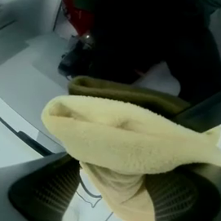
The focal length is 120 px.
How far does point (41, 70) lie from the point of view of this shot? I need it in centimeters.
247.1 centimeters
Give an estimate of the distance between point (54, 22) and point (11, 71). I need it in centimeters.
219.3 centimeters
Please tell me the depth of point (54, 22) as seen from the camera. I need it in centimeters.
303.6 centimeters
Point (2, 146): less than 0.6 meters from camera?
No
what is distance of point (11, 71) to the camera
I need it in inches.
81.8 inches
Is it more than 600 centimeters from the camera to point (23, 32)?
No
